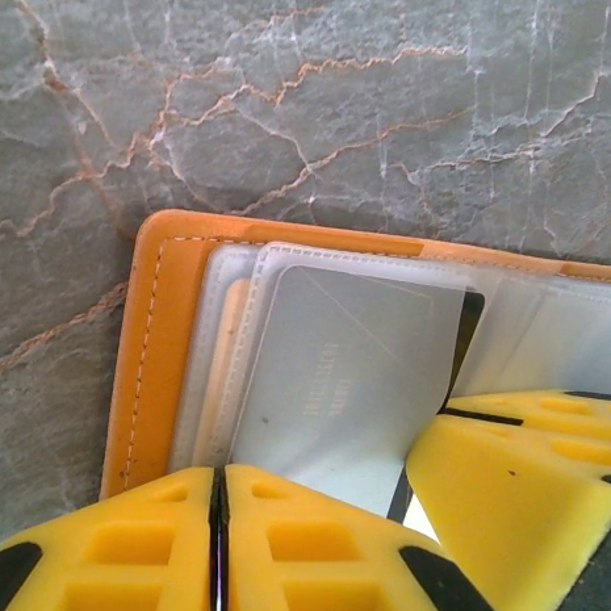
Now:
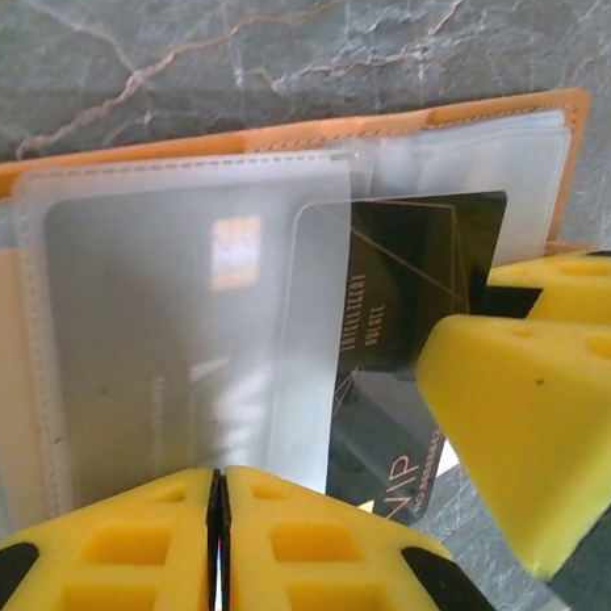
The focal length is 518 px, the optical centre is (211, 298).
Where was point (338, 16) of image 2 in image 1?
[466, 123]
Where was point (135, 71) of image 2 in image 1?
[308, 164]
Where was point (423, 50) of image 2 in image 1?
[535, 149]
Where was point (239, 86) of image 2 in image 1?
[383, 176]
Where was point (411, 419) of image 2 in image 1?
hidden
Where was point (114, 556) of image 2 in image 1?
on the gripper
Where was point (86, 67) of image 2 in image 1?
[273, 161]
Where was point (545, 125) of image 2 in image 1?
out of view
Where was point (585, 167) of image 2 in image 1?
out of view
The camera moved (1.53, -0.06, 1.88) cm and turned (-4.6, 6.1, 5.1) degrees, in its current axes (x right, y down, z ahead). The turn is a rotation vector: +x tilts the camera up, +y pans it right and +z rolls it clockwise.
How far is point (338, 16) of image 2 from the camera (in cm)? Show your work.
Same point in image 1: (466, 123)
Lens distortion: small
Corrected for the turn = (466, 123) rotated by (4.6, -6.1, -5.1) degrees = (390, 65)
Shift in x = 390 − 338 = 52 px
Pixels from centre = 390 − 211 = 179 px
Depth = (focal length × move right − pixels from centre × move ahead) ÷ shift = (518 × 1.53 − 179 × 1.88) ÷ 52 = (792.54 − 336.52) ÷ 52 = 456.02 ÷ 52 = 8.8 cm
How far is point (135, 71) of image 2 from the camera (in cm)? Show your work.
Same point in image 1: (308, 164)
Lens distortion: small
Corrected for the turn = (308, 164) rotated by (4.6, -6.1, -5.1) degrees = (239, 115)
Shift in x = 239 − 135 = 104 px
Pixels from centre = 239 − 211 = 28 px
Depth = (focal length × move right − pixels from centre × move ahead) ÷ shift = (518 × 1.53 − 28 × 1.88) ÷ 104 = (792.54 − 52.64) ÷ 104 = 739.9 ÷ 104 = 7.1 cm
